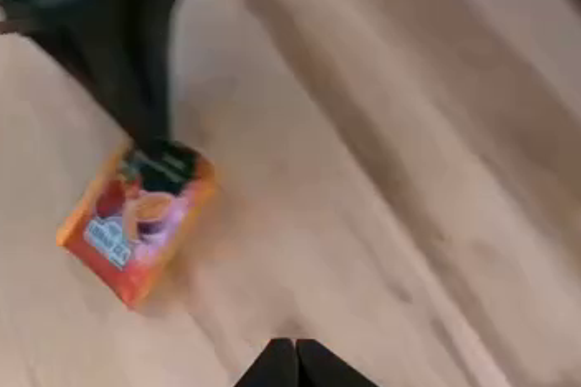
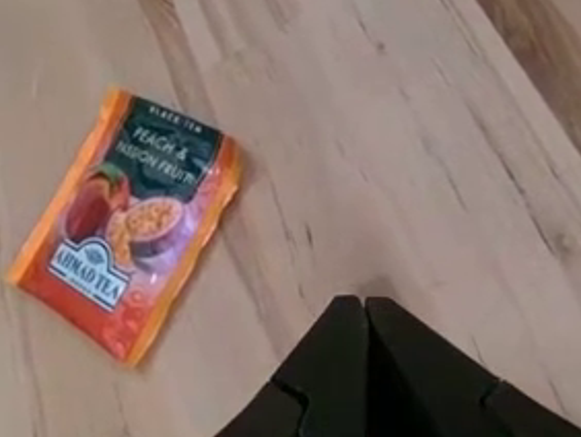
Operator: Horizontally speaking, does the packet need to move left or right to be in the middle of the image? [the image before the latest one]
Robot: right
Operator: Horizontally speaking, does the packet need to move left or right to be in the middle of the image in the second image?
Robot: right
